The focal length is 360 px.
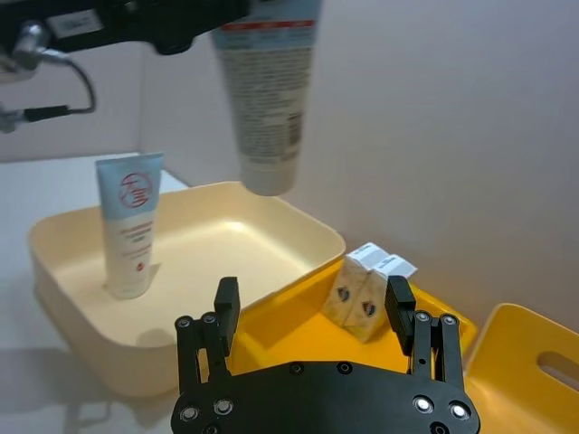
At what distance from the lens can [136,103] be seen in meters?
0.81

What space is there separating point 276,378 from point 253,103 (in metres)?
0.17

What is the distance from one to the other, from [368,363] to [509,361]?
16.0 cm

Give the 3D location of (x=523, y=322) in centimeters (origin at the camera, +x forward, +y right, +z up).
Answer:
(38.8, 25.6, -11.6)

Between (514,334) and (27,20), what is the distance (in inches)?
19.32

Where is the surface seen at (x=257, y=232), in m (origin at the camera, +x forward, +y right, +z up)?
(0.619, -0.058, -0.028)

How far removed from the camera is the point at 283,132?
0.24 metres

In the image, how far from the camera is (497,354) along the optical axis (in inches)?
16.14

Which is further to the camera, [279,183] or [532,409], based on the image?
[532,409]

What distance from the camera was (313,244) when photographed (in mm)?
557

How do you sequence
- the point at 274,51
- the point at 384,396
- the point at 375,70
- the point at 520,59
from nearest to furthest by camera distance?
1. the point at 384,396
2. the point at 274,51
3. the point at 520,59
4. the point at 375,70

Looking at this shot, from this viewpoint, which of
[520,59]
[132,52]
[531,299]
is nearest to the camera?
[520,59]

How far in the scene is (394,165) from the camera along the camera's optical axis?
0.46m

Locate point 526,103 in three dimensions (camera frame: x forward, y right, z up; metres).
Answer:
(0.352, 0.236, 0.114)

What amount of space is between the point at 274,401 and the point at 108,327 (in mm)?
346

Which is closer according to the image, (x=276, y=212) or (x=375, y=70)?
(x=375, y=70)

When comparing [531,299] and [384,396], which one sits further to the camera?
[531,299]

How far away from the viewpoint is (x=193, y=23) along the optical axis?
0.16m

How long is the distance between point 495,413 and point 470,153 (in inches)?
11.68

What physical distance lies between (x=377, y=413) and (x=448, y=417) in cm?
2.1

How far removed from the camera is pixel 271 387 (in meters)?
0.11

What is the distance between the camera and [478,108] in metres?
0.38

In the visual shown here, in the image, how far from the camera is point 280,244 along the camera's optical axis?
23.38 inches
